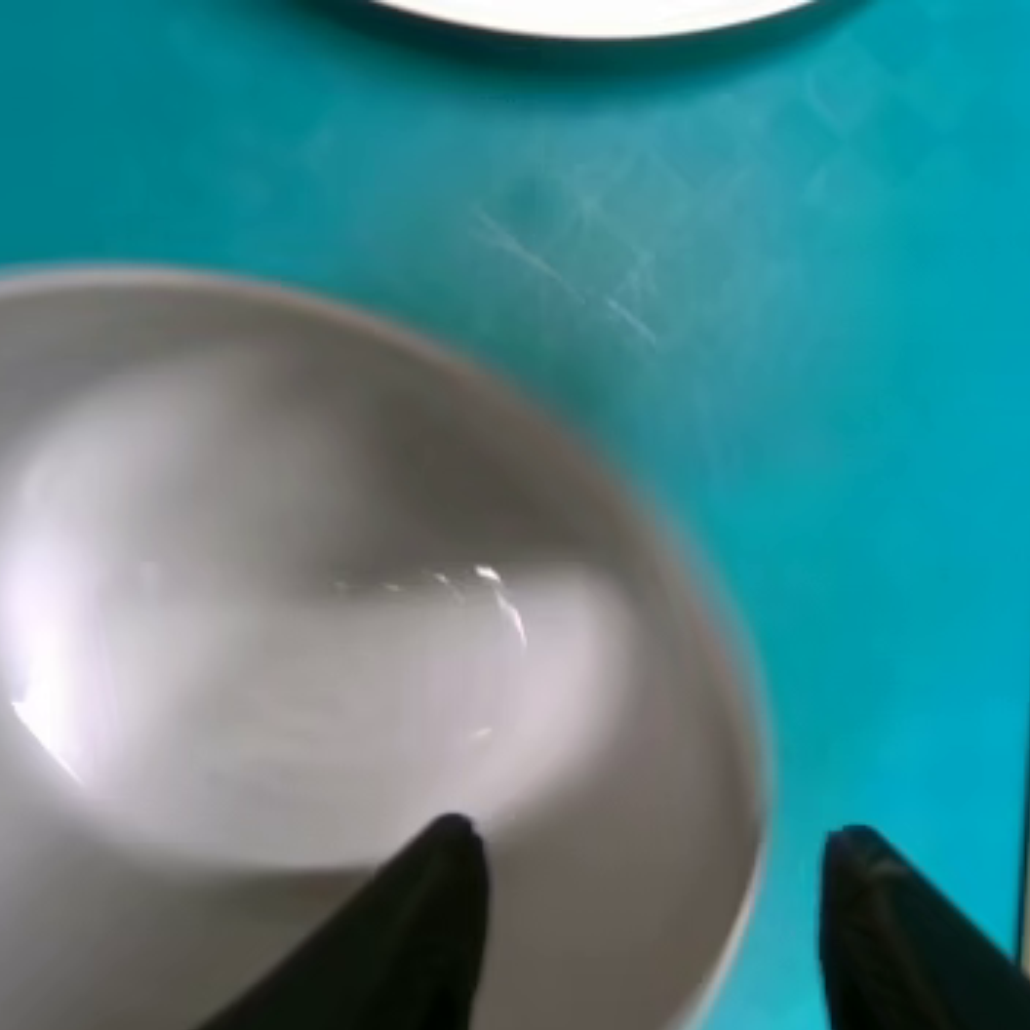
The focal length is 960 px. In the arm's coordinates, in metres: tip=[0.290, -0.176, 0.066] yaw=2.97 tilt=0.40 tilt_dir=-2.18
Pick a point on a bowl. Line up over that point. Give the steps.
Bowl: pixel (203, 598)
Where the gripper would land: (582, 691)
Error right in the picture ≈ -0.060 m
Error up in the picture ≈ 0.016 m
Picture right, in the arm's axes = (cos(yaw), sin(yaw)) = (cos(2.97), sin(2.97)) = (-0.985, 0.171)
Picture up, in the arm's axes = (-sin(yaw), cos(yaw)) = (-0.171, -0.985)
Move = error right × picture right + error up × picture up = -0.060 × (-0.985, 0.171) + 0.016 × (-0.171, -0.985) = (0.056, -0.026) m
Goal = tip + move = (0.290, -0.176) + (0.056, -0.026) = (0.346, -0.202) m
Length of the move = √(0.056² + (-0.026)²) = 0.062 m
Lined up already (within 0.02 m)? 0.062 ≥ 0.02, so no
